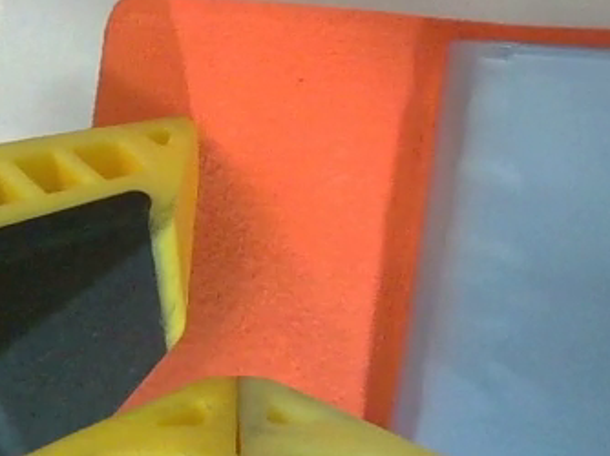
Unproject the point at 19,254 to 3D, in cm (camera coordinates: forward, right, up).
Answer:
(8.9, -3.6, -0.3)

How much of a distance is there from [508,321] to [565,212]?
0.078ft

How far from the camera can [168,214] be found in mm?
108

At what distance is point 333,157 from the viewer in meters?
0.155

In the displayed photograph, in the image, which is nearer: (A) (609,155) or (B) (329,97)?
(A) (609,155)

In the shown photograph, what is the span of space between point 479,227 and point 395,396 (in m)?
0.042

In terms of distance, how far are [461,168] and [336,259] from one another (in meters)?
0.032

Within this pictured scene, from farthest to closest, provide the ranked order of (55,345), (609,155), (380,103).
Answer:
(380,103) → (609,155) → (55,345)

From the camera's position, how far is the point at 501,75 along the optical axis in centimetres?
13.7

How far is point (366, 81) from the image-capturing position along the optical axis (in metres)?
0.152

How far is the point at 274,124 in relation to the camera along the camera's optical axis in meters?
0.159

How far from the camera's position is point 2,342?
94 mm

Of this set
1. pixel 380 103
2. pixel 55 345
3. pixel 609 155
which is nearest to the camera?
pixel 55 345

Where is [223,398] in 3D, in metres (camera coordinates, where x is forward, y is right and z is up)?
(0.085, -0.010, -0.020)

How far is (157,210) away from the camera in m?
0.107

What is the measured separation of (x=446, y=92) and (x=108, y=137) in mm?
68

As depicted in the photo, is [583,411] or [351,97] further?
[351,97]

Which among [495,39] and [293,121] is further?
[293,121]

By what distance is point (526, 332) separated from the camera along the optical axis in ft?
0.453

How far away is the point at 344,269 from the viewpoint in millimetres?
154

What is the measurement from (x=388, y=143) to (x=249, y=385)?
7.7cm

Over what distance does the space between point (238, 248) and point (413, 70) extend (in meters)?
0.053

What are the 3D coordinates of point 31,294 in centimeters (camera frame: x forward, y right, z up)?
(9.4, -3.6, -0.9)
